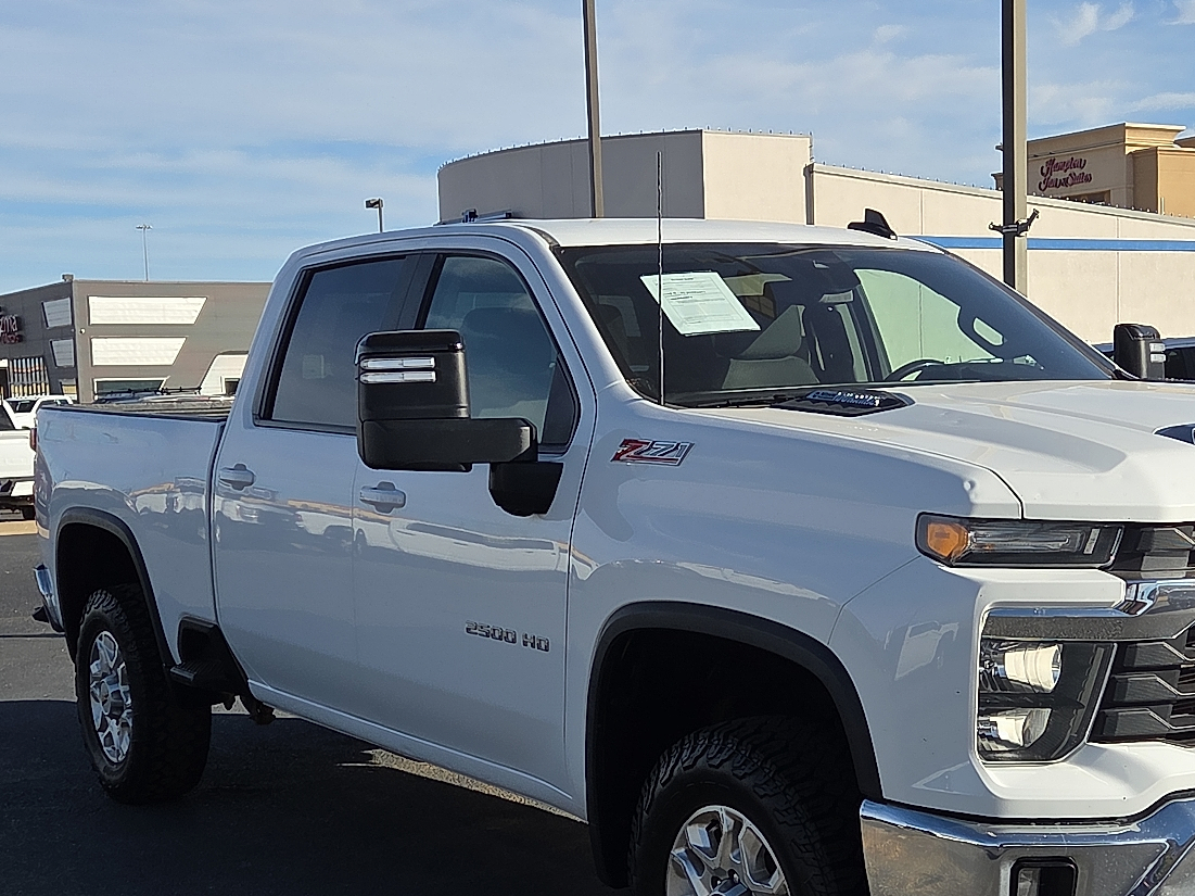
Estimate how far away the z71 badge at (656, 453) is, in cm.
406.8
